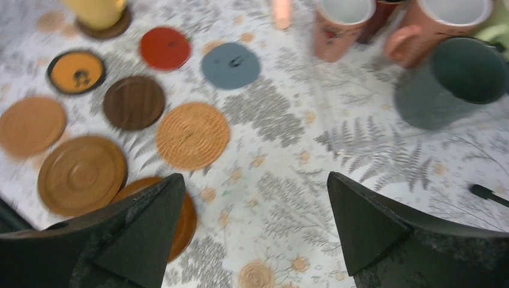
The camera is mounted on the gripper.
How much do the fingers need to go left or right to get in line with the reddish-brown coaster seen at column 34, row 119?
31.2 centimeters left
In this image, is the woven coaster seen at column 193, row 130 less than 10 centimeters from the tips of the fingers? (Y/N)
N
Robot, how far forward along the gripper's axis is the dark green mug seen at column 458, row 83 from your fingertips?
20.0 centimeters
